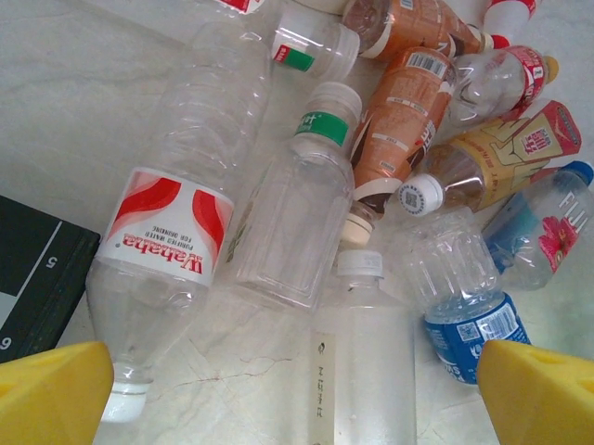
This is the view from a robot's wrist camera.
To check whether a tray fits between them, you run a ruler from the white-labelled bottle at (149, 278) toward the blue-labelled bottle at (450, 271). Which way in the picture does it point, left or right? right
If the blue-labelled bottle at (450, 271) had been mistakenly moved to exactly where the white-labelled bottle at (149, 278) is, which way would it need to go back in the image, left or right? right
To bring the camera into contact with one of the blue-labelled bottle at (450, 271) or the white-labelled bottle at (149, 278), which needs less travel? the white-labelled bottle
